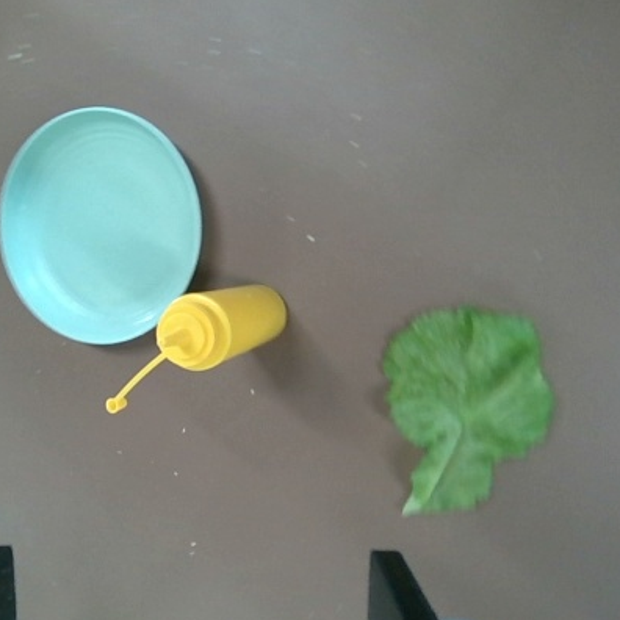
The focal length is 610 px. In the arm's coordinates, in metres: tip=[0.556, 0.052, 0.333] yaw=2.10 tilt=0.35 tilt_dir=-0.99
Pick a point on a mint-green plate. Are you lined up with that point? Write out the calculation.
Mint-green plate: pixel (99, 227)
Where the gripper would land: (367, 363)
Offset right in the image ≈ -0.234 m
Offset up in the image ≈ 0.113 m
Image right, in the arm's axes = (cos(yaw), sin(yaw)) = (cos(2.10), sin(2.10)) = (-0.505, 0.863)
Image up, in the arm's axes = (-sin(yaw), cos(yaw)) = (-0.863, -0.505)
Move = offset right × image right + offset up × image up = -0.234 × (-0.505, 0.863) + 0.113 × (-0.863, -0.505) = (0.021, -0.259) m
New position = tip + move = (0.556, 0.052) + (0.021, -0.259) = (0.577, -0.207) m
Length of the move = √(0.021² + (-0.259)²) = 0.260 m
Lined up (within 0.02 m)? 0.260 ≥ 0.02, so no
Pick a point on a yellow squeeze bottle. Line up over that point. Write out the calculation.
Yellow squeeze bottle: pixel (207, 326)
Where the gripper would land: (367, 363)
Offset right in the image ≈ -0.073 m
Offset up in the image ≈ 0.044 m
Image right, in the arm's axes = (cos(yaw), sin(yaw)) = (cos(2.10), sin(2.10)) = (-0.505, 0.863)
Image up, in the arm's axes = (-sin(yaw), cos(yaw)) = (-0.863, -0.505)
Move = offset right × image right + offset up × image up = -0.073 × (-0.505, 0.863) + 0.044 × (-0.863, -0.505) = (-0.001, -0.085) m
New position = tip + move = (0.556, 0.052) + (-0.001, -0.085) = (0.555, -0.033) m
Length of the move = √((-0.001)² + (-0.085)²) = 0.085 m
Lined up to begin with (within 0.02 m)? 0.085 ≥ 0.02, so no
